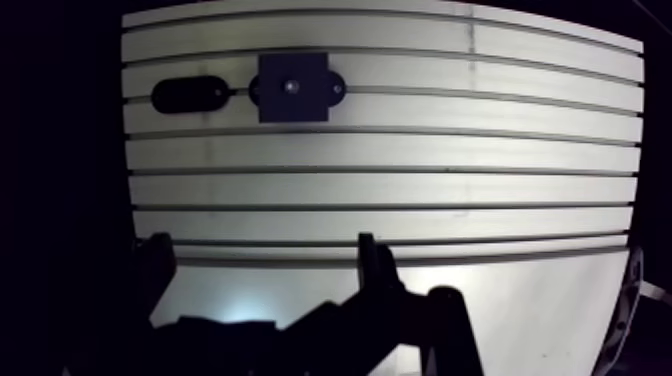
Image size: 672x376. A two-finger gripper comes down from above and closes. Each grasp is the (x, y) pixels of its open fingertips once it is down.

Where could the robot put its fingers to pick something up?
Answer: [[255, 89], [335, 88]]

